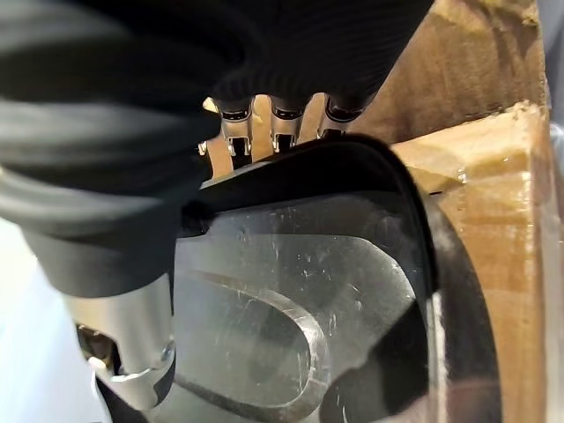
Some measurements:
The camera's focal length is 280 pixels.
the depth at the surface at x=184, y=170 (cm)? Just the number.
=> 6.1
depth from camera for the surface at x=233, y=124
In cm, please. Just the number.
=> 13.0
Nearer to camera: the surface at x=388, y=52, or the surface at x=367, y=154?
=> surface at x=388, y=52
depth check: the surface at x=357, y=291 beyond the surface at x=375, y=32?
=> Yes.
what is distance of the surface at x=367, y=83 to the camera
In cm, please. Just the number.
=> 8.3
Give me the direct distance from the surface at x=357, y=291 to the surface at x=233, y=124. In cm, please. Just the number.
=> 9.6
